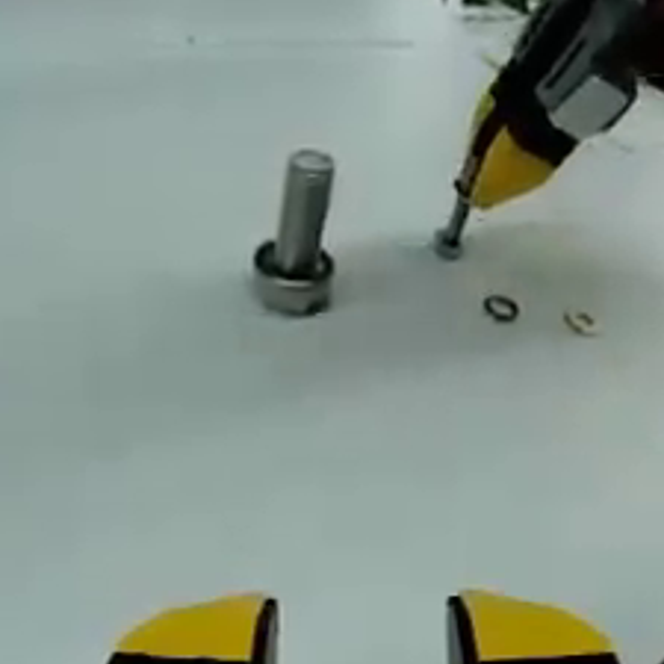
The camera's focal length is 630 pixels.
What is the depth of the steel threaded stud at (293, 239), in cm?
26.8
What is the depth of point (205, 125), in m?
0.402
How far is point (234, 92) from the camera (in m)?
0.459
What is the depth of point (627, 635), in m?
0.181
